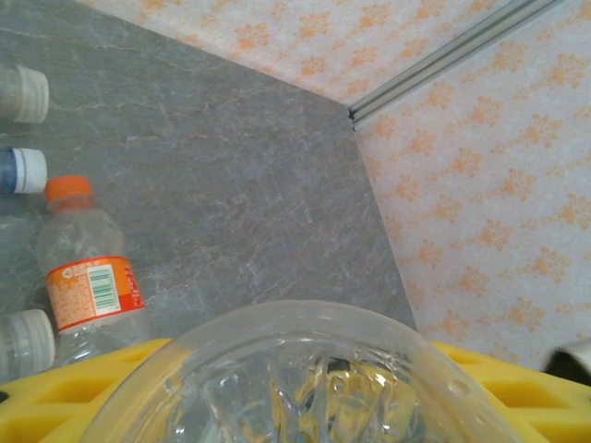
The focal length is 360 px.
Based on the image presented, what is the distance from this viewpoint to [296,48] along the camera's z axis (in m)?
0.564

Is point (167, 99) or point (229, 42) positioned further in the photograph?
point (229, 42)

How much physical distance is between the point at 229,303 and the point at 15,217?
20.2 centimetres

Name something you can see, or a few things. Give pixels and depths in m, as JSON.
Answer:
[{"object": "blue cap", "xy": [22, 172], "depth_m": 0.247}]

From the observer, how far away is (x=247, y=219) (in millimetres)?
440

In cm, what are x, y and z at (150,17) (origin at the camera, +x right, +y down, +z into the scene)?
(-16.9, -24.7, 43.3)

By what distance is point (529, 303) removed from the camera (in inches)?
23.85

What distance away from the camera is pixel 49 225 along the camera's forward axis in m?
0.252

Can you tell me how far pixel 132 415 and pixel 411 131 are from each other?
2.492 feet

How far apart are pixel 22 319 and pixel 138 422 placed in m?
0.205

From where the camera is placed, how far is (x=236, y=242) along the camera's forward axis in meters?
0.416

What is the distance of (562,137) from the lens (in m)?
0.572

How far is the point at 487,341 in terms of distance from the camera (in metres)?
0.649

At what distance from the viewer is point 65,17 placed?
1.158 ft

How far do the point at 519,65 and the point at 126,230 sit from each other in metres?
0.665

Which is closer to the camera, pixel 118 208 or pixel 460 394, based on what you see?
pixel 460 394

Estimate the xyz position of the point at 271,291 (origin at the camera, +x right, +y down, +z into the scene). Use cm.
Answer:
(-2.4, 8.1, 43.0)

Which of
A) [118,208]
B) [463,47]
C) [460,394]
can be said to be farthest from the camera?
[463,47]
